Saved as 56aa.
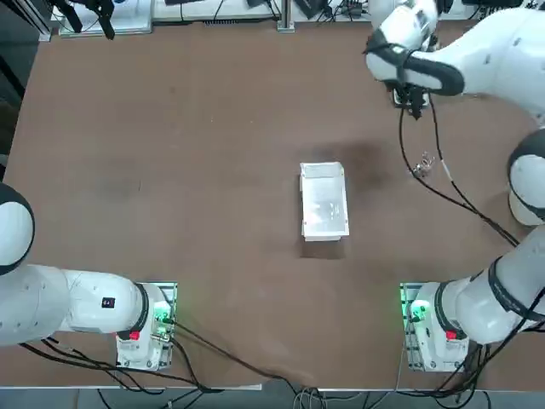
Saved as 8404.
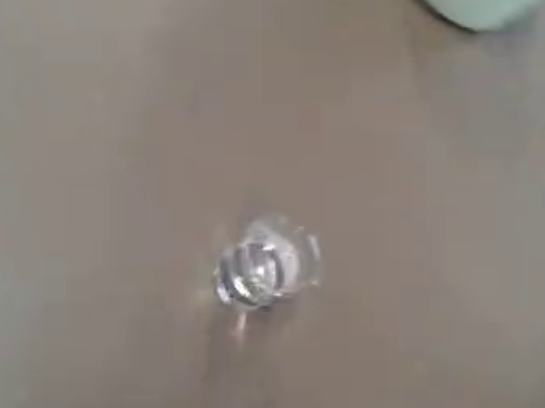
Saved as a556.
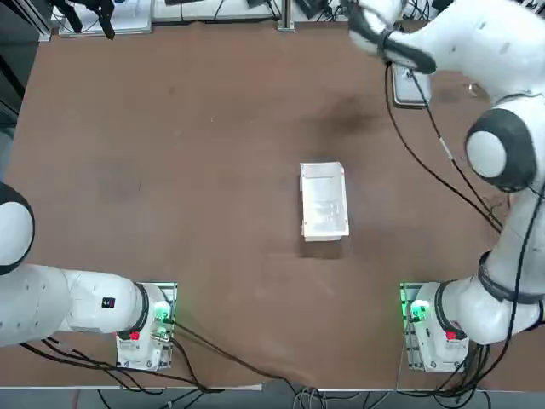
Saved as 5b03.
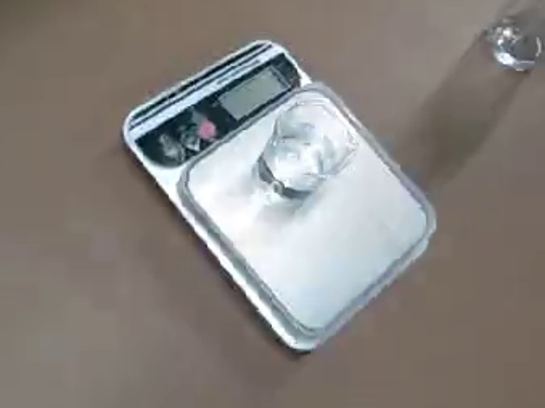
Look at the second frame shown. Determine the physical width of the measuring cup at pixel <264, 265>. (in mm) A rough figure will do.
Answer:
53
